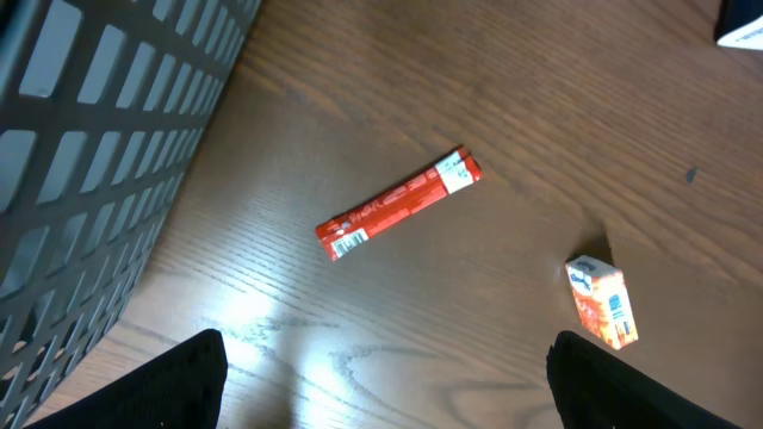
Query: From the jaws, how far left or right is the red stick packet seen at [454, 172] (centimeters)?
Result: 6.4 cm right
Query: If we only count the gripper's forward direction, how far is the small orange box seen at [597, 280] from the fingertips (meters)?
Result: roughly 0.209 m
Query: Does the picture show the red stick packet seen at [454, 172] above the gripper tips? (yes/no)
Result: yes
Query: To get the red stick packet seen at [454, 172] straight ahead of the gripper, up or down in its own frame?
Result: down
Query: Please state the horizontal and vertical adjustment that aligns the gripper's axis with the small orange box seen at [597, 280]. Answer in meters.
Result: 0.189 m right, 0.130 m down
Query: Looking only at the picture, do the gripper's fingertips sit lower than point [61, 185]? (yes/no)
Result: yes
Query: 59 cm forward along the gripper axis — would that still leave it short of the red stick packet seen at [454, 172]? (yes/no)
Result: no
